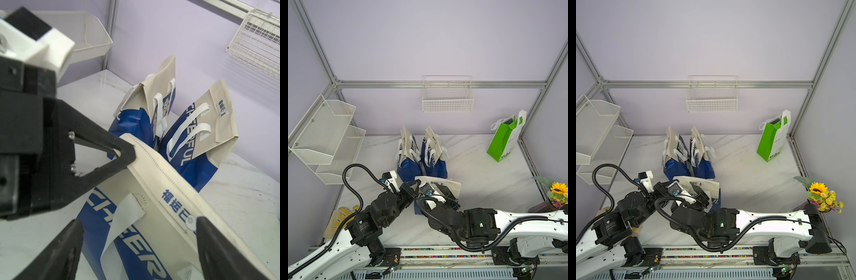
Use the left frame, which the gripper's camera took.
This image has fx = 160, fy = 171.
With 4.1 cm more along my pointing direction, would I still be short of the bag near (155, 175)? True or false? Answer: True
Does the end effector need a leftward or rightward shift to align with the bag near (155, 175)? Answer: Right
